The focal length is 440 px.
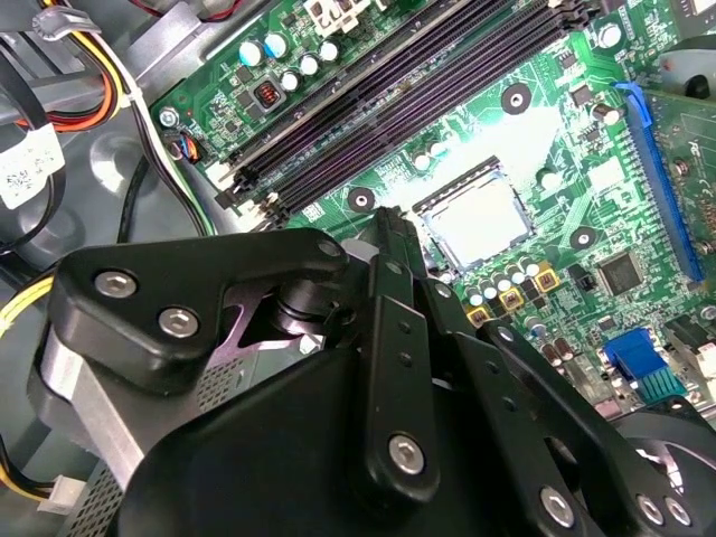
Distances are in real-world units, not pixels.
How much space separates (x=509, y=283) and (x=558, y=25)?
0.11 meters

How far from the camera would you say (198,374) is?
0.243 ft

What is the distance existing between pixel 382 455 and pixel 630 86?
0.17 metres

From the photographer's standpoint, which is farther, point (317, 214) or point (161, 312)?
point (317, 214)

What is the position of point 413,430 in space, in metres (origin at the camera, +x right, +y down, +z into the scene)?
(0.009, 0.025, 0.068)

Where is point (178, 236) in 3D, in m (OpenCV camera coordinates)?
(-0.087, -0.014, 0.214)

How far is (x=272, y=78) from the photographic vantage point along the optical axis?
16.4 cm

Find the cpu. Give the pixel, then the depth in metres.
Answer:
(476, 212), 0.193 metres

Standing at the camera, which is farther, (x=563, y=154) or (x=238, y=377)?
(x=563, y=154)

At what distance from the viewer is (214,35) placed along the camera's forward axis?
17.1 cm

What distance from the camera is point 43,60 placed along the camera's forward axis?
0.554 feet

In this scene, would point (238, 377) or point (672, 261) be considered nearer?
point (238, 377)

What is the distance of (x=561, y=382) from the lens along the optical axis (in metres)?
0.11

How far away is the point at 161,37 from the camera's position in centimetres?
16.8

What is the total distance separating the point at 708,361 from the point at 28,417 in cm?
30.9

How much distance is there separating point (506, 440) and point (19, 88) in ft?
0.45

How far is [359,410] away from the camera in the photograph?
0.232 ft

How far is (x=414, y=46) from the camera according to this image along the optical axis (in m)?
0.16
